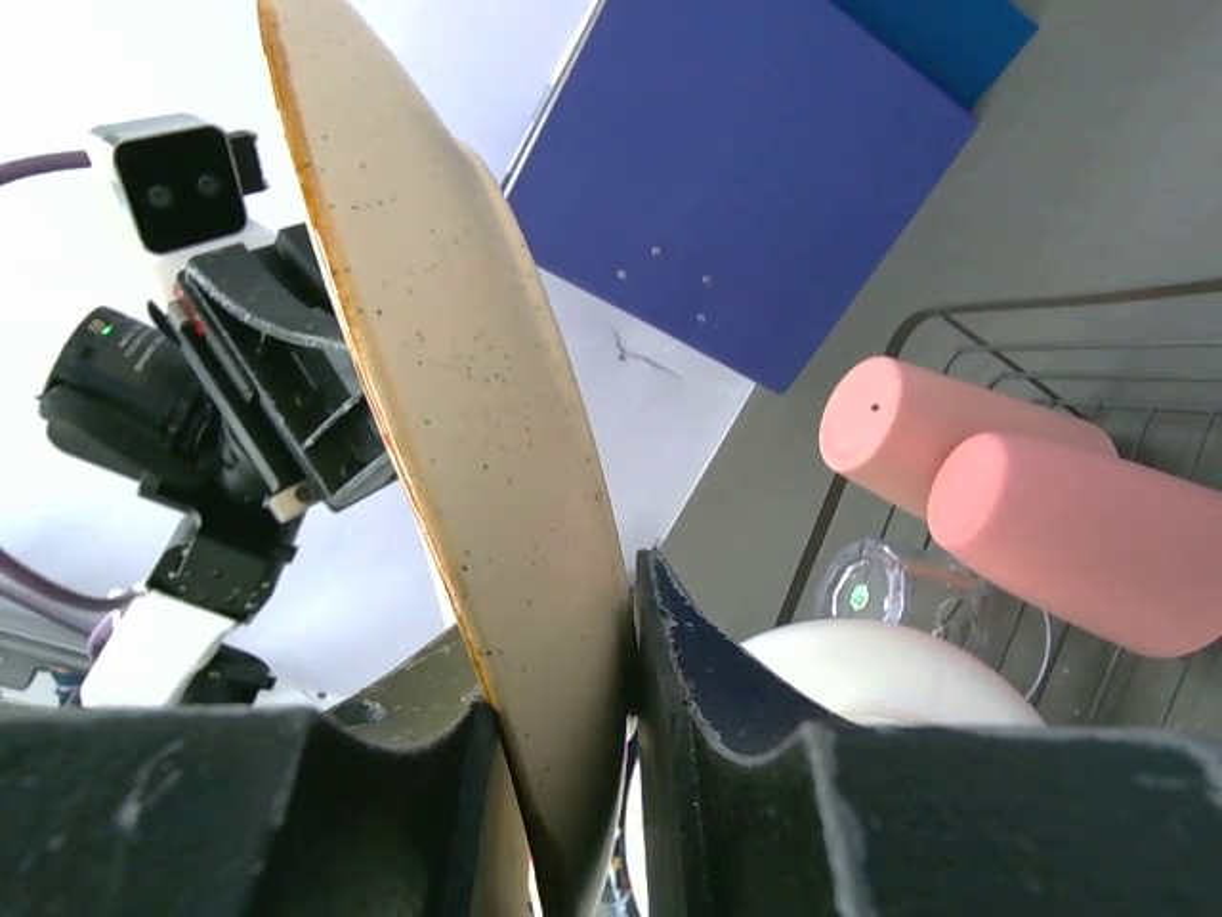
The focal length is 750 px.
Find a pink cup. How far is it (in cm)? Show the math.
Position in the image: (1100, 539)
Endpoints: (1058, 616), (1111, 456)
Span in the image = √((1111 - 1058)² + (616 - 456)²) = 169 px
Physical span ≈ 6.9 cm
Depth = focal length · physical span / span in the image = 750 · 6.9 / 169 = 30.6 cm
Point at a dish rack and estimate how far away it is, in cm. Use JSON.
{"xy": [1131, 358], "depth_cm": 41.5}
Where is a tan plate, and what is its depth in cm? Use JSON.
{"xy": [447, 319], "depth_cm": 8.6}
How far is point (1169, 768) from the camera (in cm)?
3.3
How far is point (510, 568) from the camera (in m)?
0.086
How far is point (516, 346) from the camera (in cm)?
9.5
